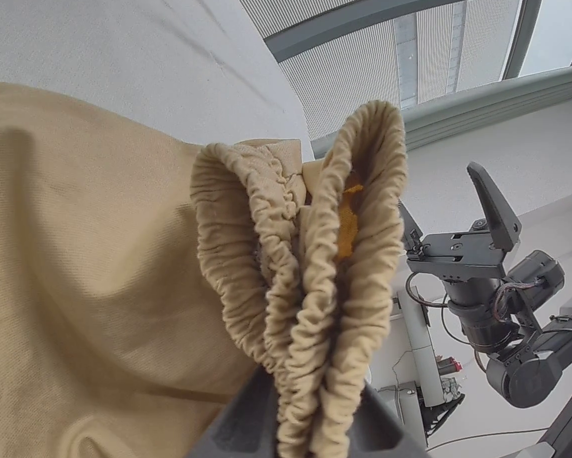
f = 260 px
Prompt: Distance between the spot at 430,118 and the spot at 476,249 please
Measure in metres. Just the number.
Response: 1.728

Prompt: Which is nearer to the camera, would you say: the spot at 476,95 or the spot at 424,10?
Response: spot at 424,10

Prompt: Could you work out the distance between the spot at 476,95 and the spot at 466,217, in metres? Just the number.
Response: 0.854

Prompt: Please tell me the depth of the spot at 476,249 as seen from the camera. Measure in metres. Just the number.
Response: 0.192

